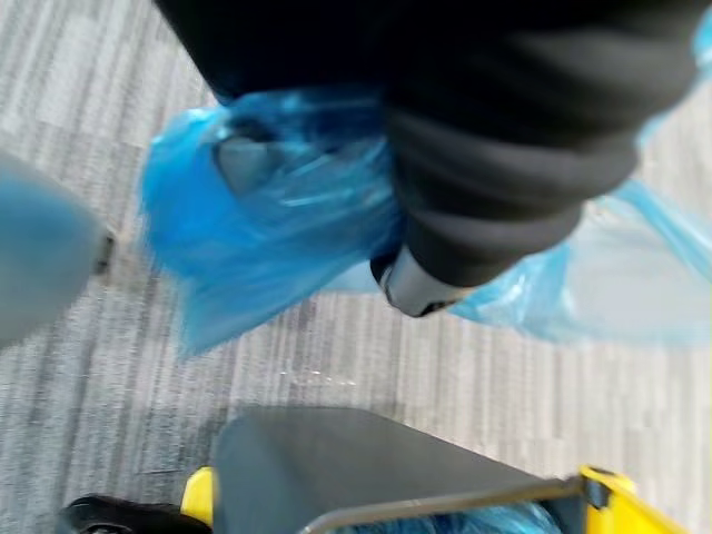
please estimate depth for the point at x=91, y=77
Approximately 0.476 m.

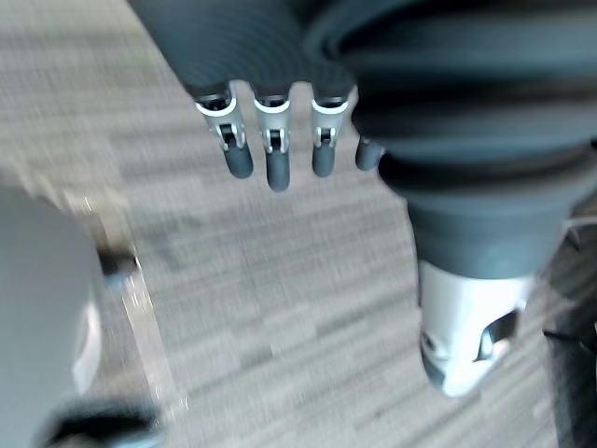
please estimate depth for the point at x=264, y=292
Approximately 0.596 m.

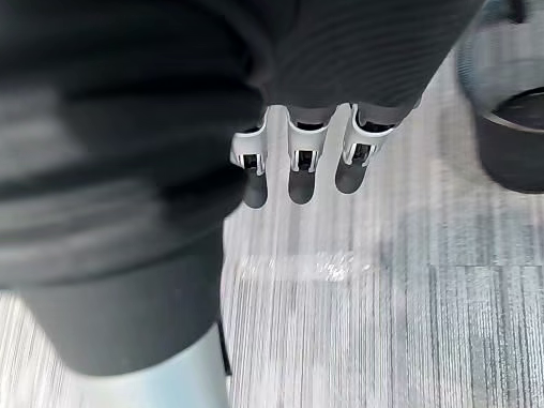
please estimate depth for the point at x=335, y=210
Approximately 0.669 m.

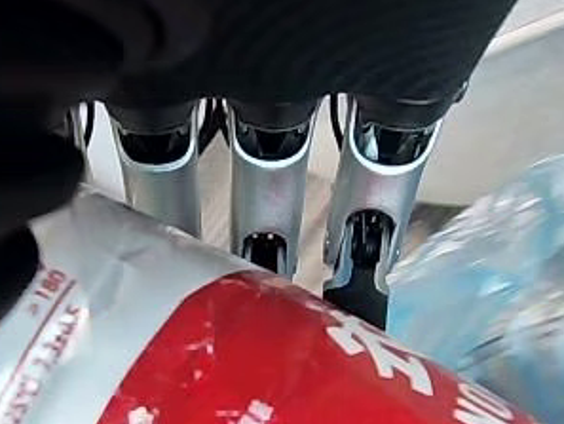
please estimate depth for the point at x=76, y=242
Approximately 0.086 m.

